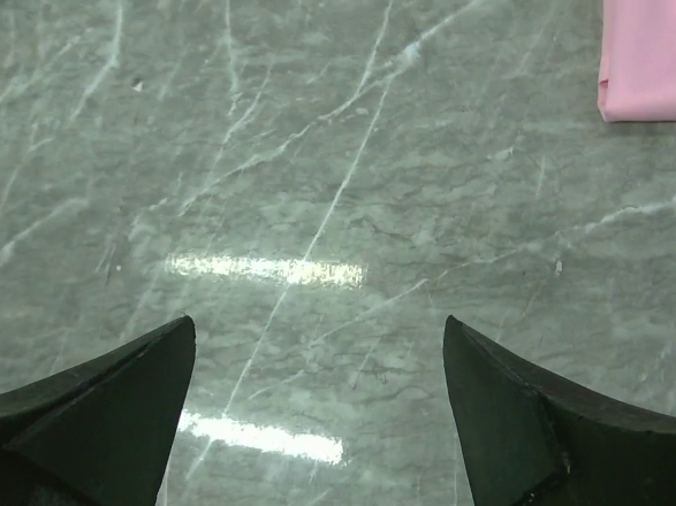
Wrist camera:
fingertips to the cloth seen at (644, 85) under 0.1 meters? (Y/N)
N
